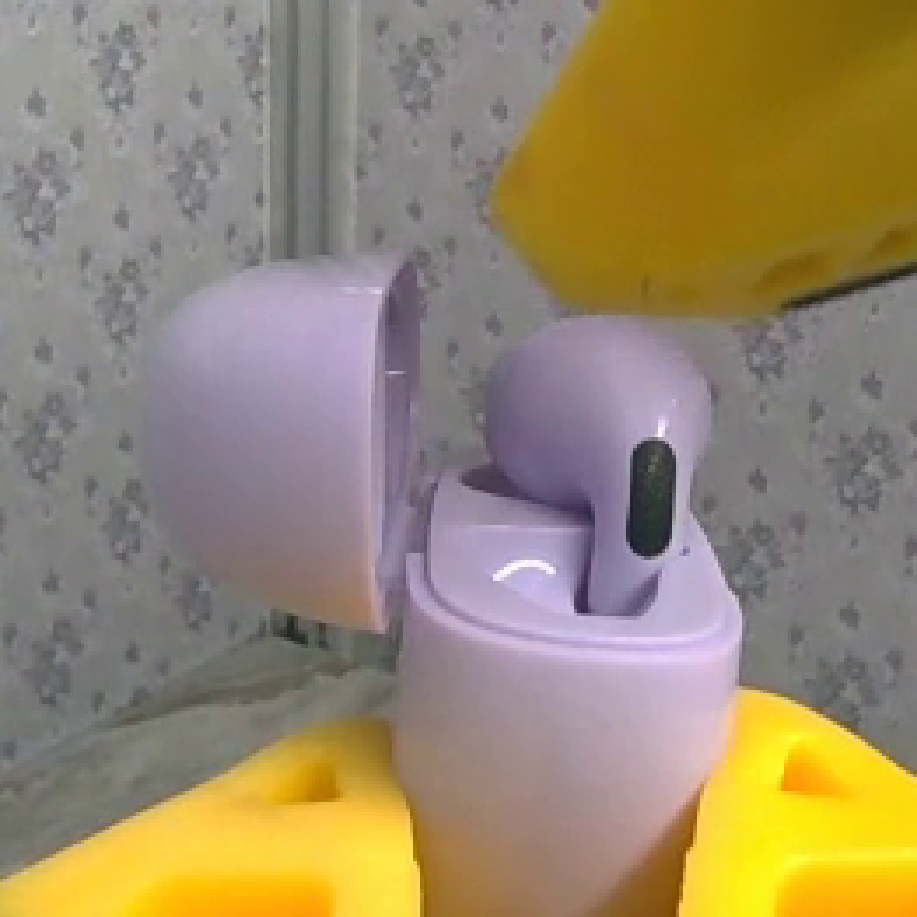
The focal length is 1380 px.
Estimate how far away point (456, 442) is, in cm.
86.6
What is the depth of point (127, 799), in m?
0.691
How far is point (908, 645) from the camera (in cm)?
73.5
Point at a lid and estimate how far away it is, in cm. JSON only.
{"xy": [281, 372], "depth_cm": 7.7}
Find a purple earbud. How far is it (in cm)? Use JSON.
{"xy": [600, 411], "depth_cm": 8.2}
